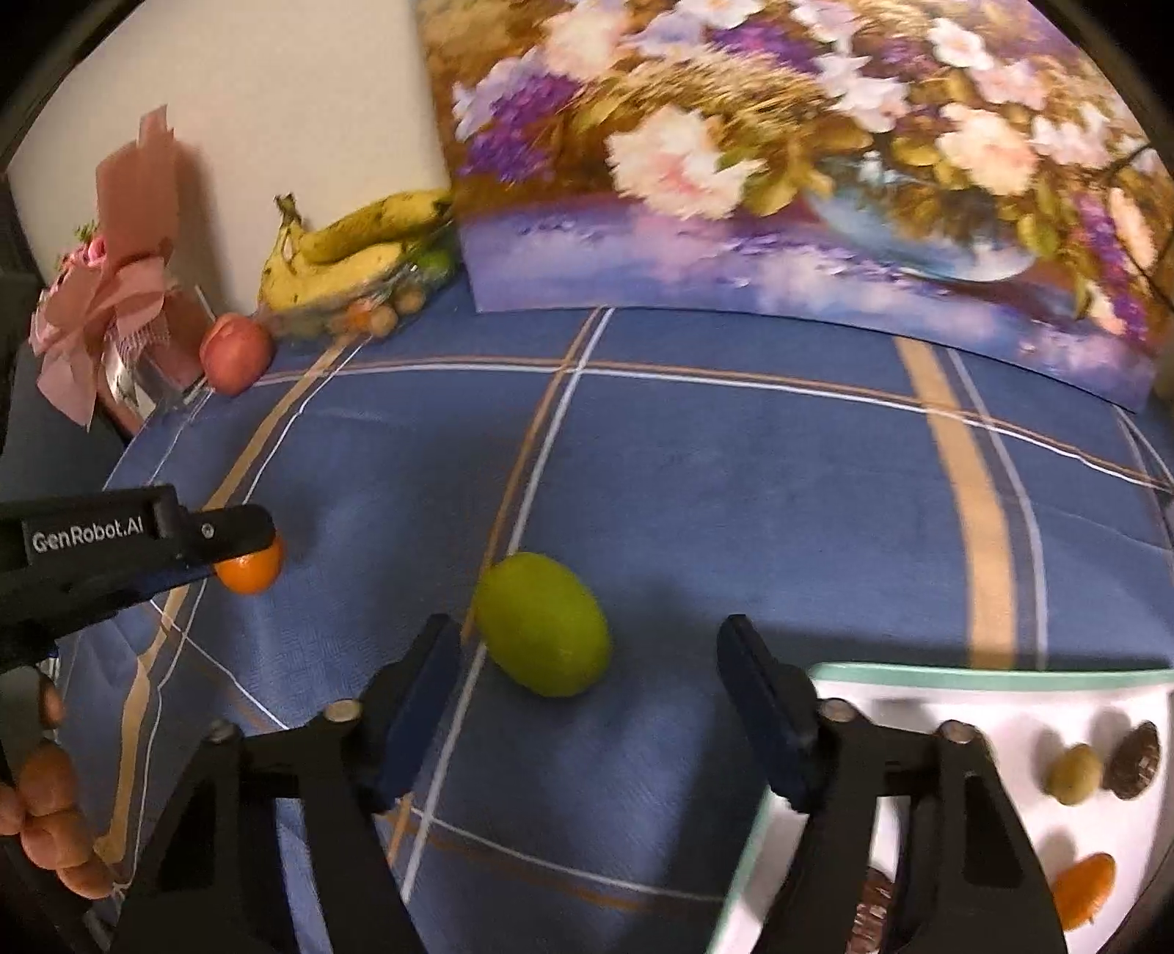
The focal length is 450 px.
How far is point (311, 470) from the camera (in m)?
0.232
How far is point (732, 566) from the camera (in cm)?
15.7
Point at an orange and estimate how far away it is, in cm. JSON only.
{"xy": [246, 574], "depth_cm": 13.9}
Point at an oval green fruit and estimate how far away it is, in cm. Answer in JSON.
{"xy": [544, 627], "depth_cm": 12.8}
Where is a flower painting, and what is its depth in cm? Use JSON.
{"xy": [609, 166], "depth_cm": 20.6}
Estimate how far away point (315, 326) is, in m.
0.318
